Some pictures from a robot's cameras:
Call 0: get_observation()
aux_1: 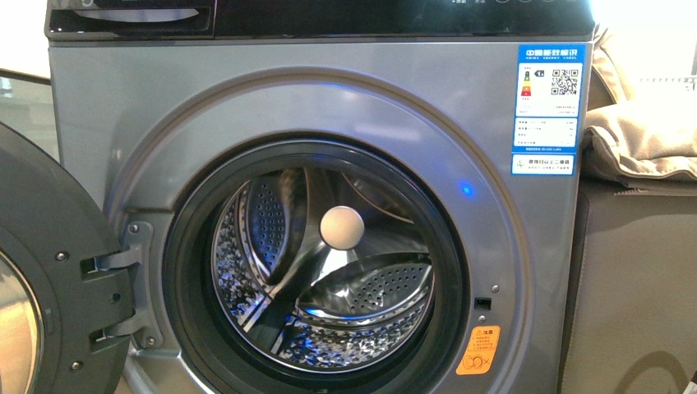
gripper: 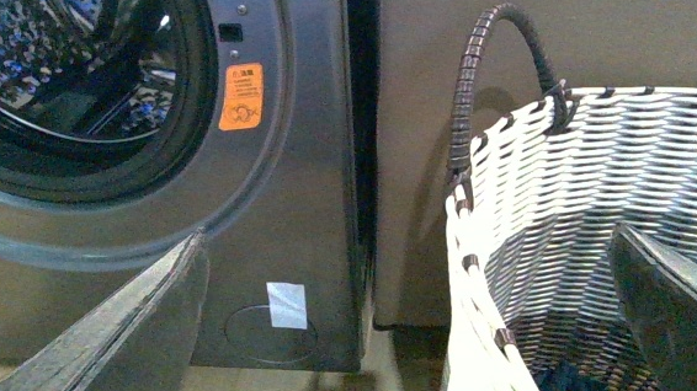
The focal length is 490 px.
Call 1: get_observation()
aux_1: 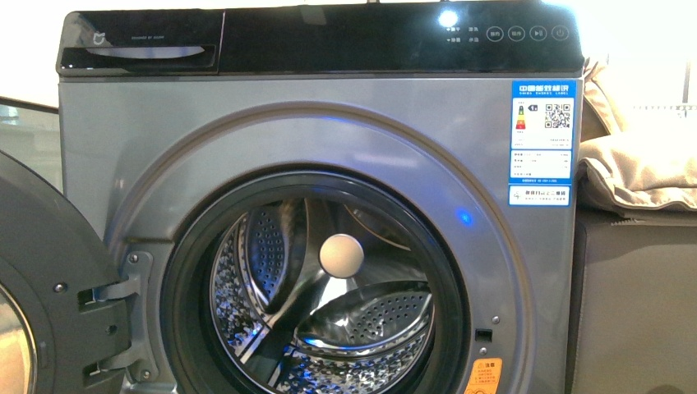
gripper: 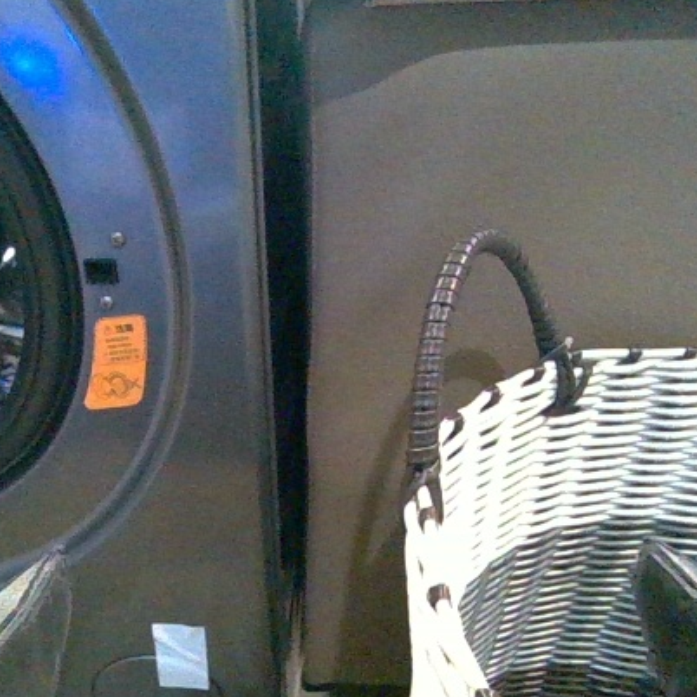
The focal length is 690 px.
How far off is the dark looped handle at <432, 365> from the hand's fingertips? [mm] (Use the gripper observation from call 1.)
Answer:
182 mm from the fingertips.
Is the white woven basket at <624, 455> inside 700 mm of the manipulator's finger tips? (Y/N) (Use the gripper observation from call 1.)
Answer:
Y
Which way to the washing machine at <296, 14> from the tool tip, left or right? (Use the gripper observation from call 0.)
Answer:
My answer: left.
